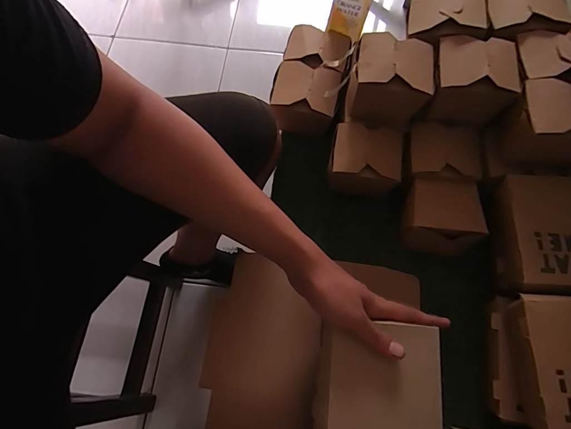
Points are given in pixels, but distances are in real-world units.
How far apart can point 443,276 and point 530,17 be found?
367 millimetres

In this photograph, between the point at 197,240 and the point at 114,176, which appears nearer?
the point at 114,176

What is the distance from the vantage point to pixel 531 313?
407 mm

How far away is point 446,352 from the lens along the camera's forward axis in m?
0.514

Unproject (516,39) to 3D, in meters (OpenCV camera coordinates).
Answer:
(0.302, -0.229, 0.466)

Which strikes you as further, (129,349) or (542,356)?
(129,349)

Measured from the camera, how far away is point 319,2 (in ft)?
5.227

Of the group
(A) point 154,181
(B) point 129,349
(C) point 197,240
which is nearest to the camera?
(A) point 154,181

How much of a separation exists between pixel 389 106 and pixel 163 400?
0.819 meters

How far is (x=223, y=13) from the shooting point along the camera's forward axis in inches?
53.32

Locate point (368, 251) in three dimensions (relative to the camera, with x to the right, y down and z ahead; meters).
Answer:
(0.133, 0.060, 0.575)

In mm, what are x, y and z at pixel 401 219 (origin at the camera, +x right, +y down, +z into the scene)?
(181, 8, 556)

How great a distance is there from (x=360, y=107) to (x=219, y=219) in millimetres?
260

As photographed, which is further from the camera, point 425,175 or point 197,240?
point 197,240

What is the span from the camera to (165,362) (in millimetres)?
892

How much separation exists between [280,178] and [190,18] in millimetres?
1149

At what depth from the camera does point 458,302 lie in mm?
524

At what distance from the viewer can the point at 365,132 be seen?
513 millimetres

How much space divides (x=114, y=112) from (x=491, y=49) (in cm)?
46.0

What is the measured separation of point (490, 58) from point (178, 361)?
0.894m

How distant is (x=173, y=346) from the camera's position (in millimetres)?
908

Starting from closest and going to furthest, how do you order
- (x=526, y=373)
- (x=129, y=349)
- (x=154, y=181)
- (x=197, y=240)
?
1. (x=154, y=181)
2. (x=526, y=373)
3. (x=197, y=240)
4. (x=129, y=349)

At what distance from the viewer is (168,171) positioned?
1.216ft
